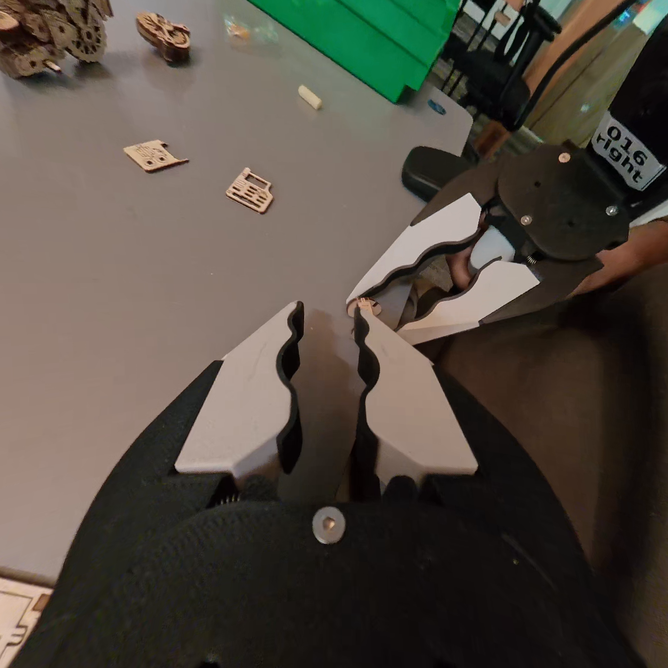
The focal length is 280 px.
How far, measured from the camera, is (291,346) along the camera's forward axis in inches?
4.09

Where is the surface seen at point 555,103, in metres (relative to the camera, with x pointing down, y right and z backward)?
(-2.502, 2.404, -3.047)

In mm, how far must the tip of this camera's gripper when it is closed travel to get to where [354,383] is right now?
52

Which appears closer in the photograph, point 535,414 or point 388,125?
point 535,414

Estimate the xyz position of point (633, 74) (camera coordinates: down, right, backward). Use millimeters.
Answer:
(-101, 116, -109)

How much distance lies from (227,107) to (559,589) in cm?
33.8

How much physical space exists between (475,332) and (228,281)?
7.27 inches

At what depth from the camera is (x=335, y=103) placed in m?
0.320

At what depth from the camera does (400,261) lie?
178 mm

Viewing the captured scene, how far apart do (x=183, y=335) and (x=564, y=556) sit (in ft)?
0.527

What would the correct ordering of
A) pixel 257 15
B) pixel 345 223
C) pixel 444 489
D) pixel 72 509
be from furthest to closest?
pixel 257 15 → pixel 345 223 → pixel 72 509 → pixel 444 489

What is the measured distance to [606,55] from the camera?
8.973 feet

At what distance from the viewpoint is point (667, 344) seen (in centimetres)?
14.2

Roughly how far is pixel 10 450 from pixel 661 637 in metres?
0.239

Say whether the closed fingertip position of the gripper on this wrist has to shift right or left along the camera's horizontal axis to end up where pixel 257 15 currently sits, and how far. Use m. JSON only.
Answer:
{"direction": "left", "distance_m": 0.093}

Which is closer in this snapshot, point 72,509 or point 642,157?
point 72,509

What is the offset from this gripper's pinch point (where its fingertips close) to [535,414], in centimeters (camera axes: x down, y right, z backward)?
(6.3, 12.1, -1.6)

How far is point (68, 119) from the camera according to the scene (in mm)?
179

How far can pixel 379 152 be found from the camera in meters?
0.310

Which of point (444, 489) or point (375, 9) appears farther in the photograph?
point (375, 9)

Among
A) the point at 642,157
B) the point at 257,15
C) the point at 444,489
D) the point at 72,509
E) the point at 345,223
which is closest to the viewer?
the point at 444,489

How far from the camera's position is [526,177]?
165mm

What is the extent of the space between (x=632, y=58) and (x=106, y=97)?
467.2 cm

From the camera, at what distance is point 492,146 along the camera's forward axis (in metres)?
2.203

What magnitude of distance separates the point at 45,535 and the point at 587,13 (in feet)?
9.419

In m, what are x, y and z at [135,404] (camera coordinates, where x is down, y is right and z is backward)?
(0.032, -0.090, -0.128)

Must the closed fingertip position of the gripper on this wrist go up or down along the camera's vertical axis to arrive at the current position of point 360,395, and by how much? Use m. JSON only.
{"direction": "down", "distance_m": 0.052}
